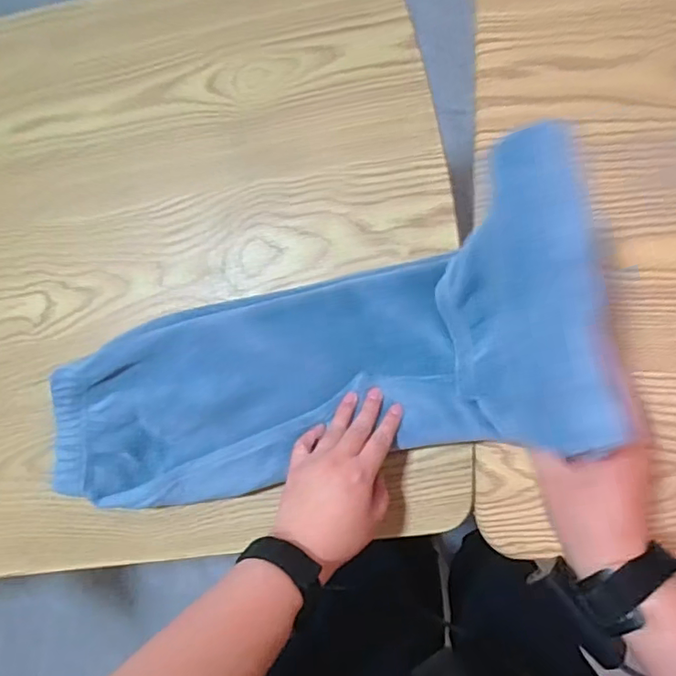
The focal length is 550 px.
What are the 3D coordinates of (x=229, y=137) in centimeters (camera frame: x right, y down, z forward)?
(-11.1, -20.5, 55.9)

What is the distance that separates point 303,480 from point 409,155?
321 millimetres

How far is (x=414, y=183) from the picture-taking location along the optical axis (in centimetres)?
52.7

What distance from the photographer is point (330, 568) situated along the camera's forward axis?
0.395 m

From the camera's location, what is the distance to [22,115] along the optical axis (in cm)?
60.8

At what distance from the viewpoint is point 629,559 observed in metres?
0.341

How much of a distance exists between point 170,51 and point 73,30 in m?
0.133

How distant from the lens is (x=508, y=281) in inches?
15.37

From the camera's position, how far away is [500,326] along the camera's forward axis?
406 millimetres

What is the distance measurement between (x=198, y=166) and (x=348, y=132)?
0.514ft

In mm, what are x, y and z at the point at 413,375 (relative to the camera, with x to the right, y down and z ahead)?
(67, 34, 484)

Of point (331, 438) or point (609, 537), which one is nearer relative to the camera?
point (609, 537)

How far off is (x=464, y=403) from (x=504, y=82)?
0.309 metres

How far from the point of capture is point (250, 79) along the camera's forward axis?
22.14 inches

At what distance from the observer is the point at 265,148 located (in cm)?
55.1

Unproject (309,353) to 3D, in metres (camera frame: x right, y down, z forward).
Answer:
(-0.026, 0.014, 0.499)

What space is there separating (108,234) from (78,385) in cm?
16.1

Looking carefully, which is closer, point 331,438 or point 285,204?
point 331,438

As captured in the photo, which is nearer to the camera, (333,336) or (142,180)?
(333,336)

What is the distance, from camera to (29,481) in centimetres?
56.8

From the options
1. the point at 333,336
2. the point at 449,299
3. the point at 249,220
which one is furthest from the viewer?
the point at 249,220

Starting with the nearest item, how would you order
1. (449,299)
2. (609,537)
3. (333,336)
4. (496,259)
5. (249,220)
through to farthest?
(609,537), (496,259), (449,299), (333,336), (249,220)

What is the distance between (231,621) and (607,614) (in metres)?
0.232
